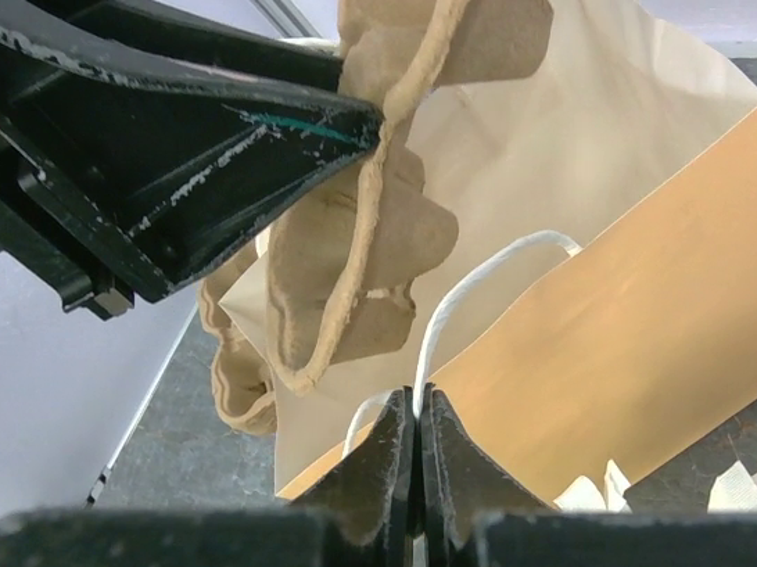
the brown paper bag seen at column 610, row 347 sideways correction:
3.3 in to the right
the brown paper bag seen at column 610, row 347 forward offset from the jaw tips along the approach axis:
3.3 in
